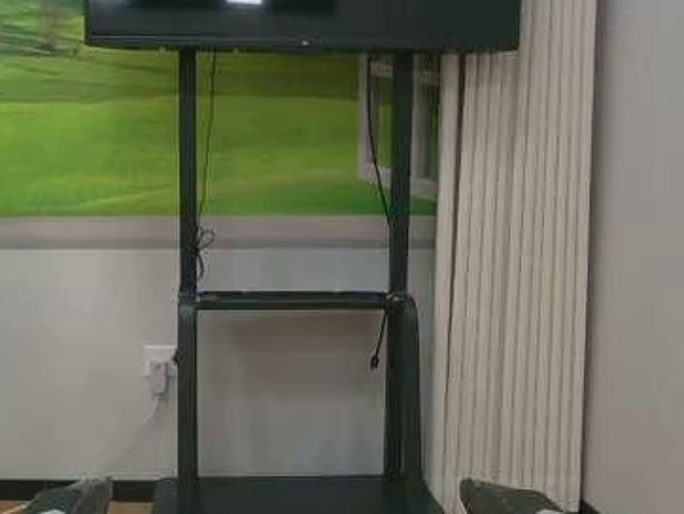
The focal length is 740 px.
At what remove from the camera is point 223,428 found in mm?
1944

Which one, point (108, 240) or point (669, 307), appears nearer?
point (669, 307)

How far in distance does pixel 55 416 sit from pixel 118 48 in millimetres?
969

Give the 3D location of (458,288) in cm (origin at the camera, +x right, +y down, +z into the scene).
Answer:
(27.8, 7.9, 184.8)

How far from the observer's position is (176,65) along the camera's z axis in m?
1.866

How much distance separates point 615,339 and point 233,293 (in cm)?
91.4

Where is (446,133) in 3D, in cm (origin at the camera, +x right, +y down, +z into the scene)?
(24.3, -29.1, 183.1)

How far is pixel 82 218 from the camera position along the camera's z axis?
186.2 cm

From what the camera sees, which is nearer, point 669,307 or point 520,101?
point 669,307

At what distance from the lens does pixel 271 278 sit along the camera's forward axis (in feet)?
6.346

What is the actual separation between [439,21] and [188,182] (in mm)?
670

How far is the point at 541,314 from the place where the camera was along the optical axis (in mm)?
1871

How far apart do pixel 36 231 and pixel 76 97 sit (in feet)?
1.170

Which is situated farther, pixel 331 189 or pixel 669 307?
pixel 331 189

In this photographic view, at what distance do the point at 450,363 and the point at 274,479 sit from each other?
54.8cm

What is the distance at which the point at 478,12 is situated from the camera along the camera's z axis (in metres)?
1.728

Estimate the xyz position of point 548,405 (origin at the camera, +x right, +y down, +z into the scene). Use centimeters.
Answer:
(51.0, 37.3, 188.4)

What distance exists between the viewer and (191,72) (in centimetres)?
173.9

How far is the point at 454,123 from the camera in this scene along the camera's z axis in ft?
6.016

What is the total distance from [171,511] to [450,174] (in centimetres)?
104.2

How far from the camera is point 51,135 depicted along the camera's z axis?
1838 millimetres
